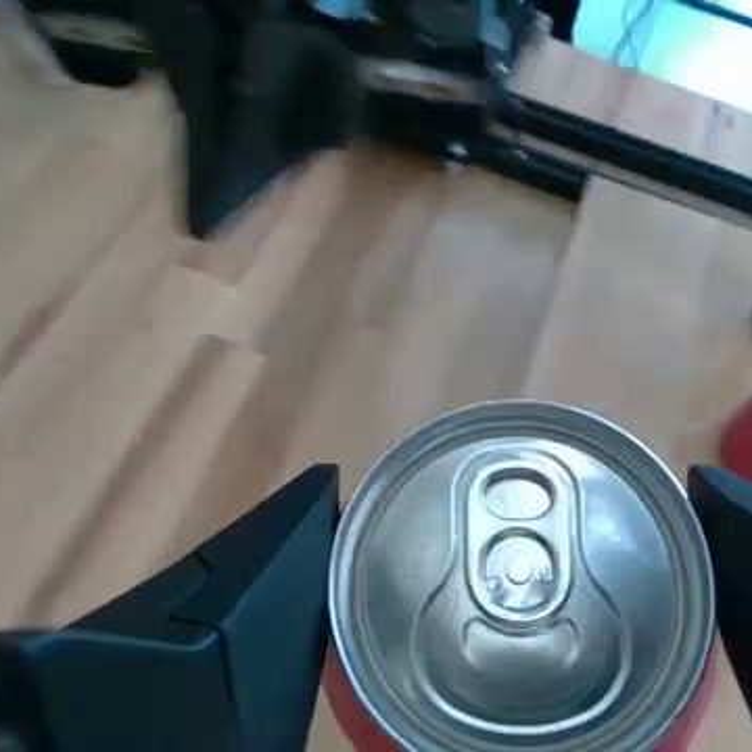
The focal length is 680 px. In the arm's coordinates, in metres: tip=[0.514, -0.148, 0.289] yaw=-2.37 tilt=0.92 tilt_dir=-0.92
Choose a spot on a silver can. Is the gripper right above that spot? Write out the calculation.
Silver can: pixel (521, 585)
Going straight down, the gripper lands at: (531, 494)
Gap right in the picture ≈ -0.005 m
Gap up in the picture ≈ -0.018 m
Picture right, in the arm's axes = (cos(yaw), sin(yaw)) = (cos(-2.37), sin(-2.37)) = (-0.717, -0.697)
Picture up, in the arm's axes = (-sin(yaw), cos(yaw)) = (0.697, -0.717)
Move = gap right × picture right + gap up × picture up = -0.005 × (-0.717, -0.697) + (-0.018) × (0.697, -0.717) = (-0.009, 0.016) m
Goal = tip + move = (0.514, -0.148) + (-0.009, 0.016) = (0.505, -0.132) m
Distance to move = √((-0.009)² + 0.016²) = 0.018 m
Lined up (within 0.02 m)? 0.018 < 0.02, so yes
